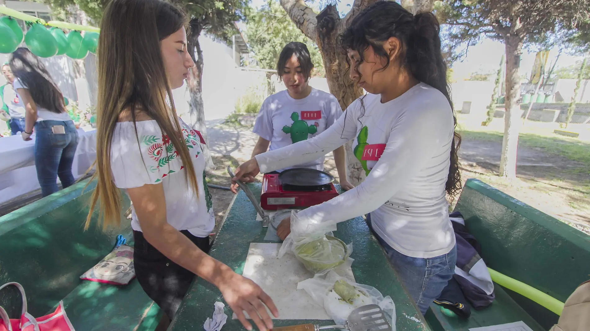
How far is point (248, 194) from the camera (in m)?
1.694
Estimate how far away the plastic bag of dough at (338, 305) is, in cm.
110.9
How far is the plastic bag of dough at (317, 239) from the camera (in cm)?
131.6
